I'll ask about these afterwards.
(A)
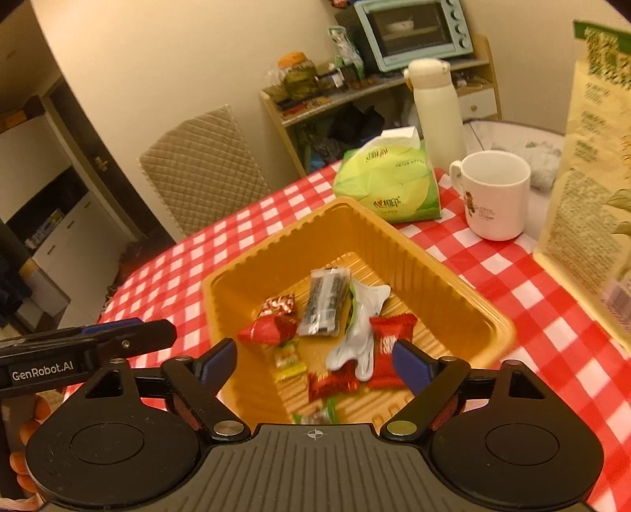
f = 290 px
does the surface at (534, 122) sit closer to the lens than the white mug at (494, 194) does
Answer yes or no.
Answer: No
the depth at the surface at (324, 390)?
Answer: 24.7 cm or so.
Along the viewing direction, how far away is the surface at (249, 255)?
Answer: Somewhere near 35.6 cm.
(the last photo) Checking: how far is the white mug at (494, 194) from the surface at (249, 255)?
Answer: It comes to 28.9 cm.
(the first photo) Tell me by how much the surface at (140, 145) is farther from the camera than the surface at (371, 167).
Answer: Around 73.7 cm deeper.
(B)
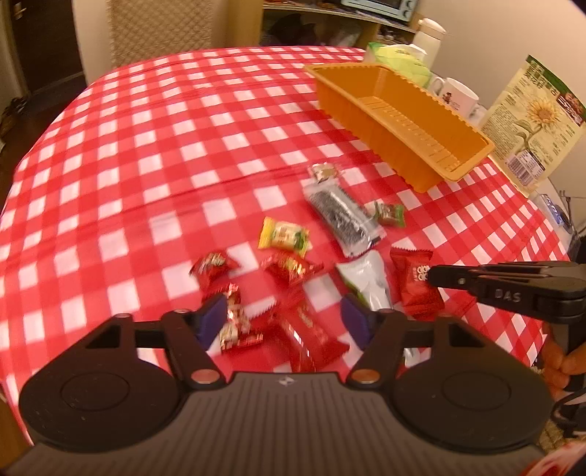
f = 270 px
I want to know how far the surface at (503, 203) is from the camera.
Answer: Maybe 36.7 cm.
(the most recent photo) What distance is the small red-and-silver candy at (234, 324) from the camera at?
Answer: The camera is 19.5 cm from the small red-and-silver candy at (234, 324).
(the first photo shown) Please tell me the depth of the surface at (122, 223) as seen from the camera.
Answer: Depth: 269.7 cm.
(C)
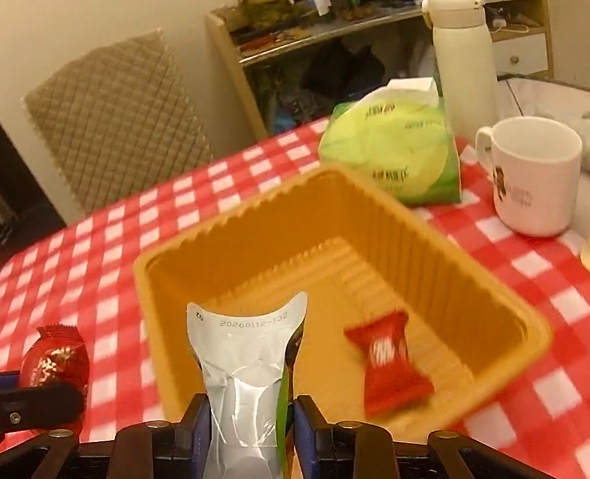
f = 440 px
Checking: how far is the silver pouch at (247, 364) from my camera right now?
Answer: The depth is 13.8 cm.
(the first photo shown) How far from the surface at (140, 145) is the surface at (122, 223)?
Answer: Best guess: 206.3 cm.
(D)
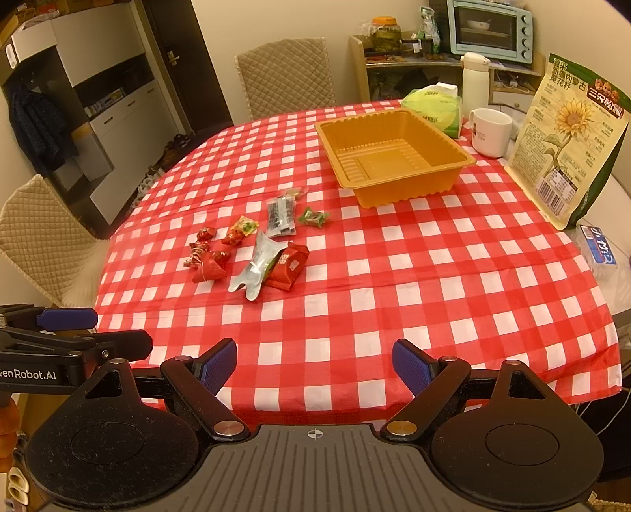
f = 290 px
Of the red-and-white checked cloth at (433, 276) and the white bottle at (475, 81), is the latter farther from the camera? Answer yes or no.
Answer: Yes
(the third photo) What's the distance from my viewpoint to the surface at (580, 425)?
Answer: I'd estimate 22.1 cm.
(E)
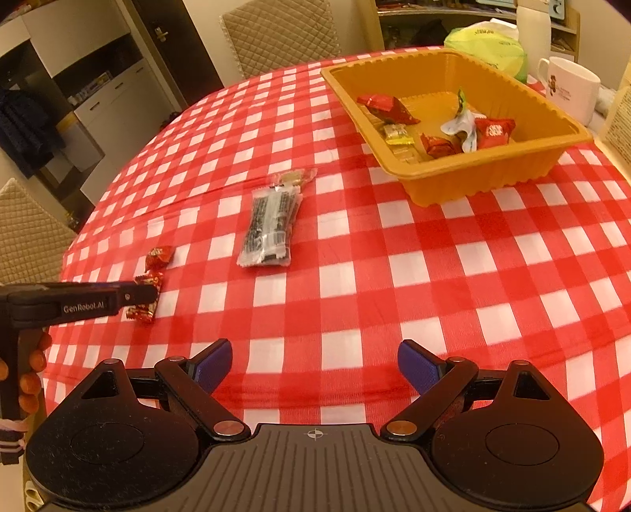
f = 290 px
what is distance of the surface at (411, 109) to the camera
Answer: 33.9 cm from the camera.
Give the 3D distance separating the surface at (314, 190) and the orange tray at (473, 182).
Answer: Just about 15.2 cm.
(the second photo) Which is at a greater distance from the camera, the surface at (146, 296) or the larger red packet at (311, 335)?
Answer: The surface at (146, 296) sits farther back.
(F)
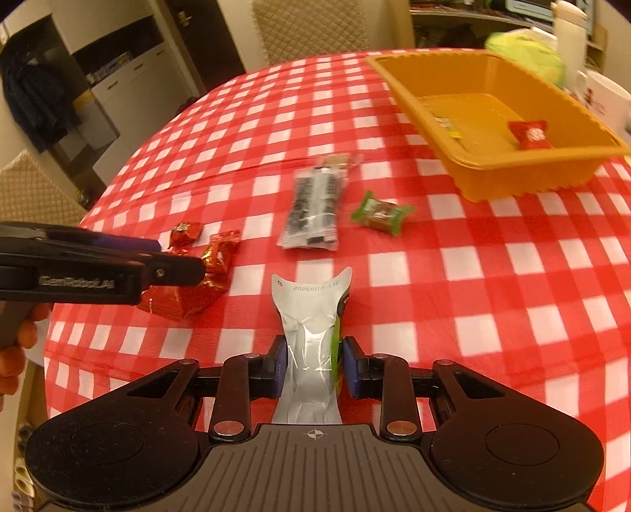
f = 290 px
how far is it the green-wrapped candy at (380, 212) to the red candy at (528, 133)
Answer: Somewhere around 19.4 cm.
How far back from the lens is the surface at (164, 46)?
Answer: The camera is 198.9 cm from the surface at (164, 46).
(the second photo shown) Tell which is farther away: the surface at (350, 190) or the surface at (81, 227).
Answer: The surface at (350, 190) sits farther back.
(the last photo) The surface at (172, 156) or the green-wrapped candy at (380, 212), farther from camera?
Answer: the surface at (172, 156)
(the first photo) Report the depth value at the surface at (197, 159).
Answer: Somewhere near 103.6 cm.
